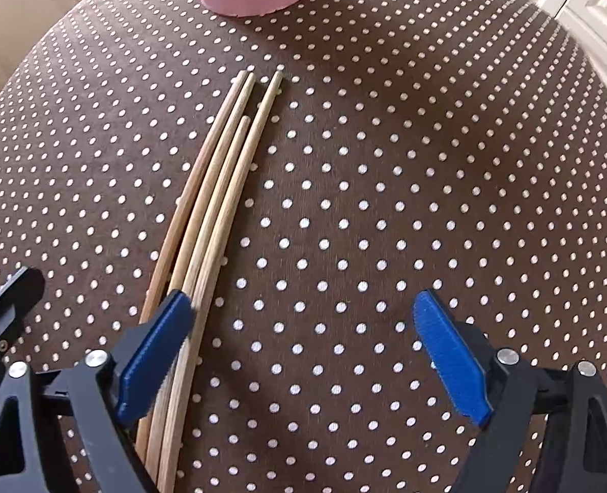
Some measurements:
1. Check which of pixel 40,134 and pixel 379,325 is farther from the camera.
Pixel 40,134
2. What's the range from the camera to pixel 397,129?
Roughly 130 mm
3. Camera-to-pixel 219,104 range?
Roughly 134 mm
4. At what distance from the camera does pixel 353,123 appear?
Roughly 130 mm
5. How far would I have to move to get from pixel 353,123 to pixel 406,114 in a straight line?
Roughly 27 mm
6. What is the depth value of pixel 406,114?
Roughly 131 mm
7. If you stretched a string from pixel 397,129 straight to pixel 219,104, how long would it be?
Roughly 85 mm
